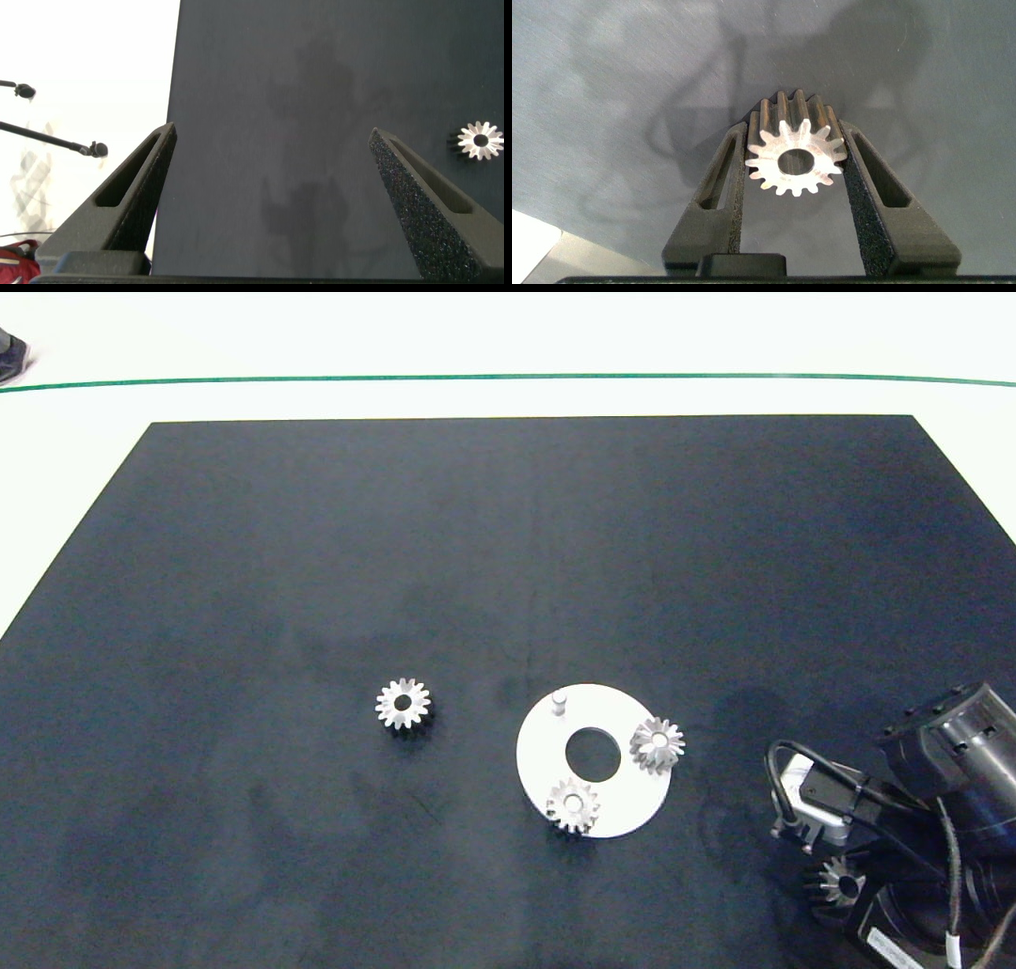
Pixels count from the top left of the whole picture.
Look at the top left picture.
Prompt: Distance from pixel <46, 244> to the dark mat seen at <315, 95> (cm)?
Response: ~39.8 cm

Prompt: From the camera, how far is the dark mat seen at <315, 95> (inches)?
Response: ~16.4 in

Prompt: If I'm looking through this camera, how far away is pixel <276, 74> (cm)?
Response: ~43.7 cm

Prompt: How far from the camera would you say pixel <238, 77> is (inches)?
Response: ~17.8 in

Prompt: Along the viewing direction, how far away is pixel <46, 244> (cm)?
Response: ~6.6 cm

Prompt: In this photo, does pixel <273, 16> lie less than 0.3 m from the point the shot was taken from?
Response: no

